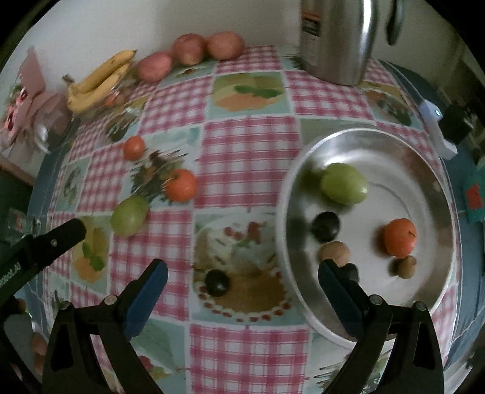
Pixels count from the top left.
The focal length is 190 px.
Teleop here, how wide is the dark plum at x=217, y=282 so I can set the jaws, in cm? 2.3
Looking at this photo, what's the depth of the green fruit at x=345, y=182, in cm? 14.7
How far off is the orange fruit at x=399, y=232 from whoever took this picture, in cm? 12.8
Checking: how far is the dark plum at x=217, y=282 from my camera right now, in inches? 6.1
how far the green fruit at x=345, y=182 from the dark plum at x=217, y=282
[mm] 144
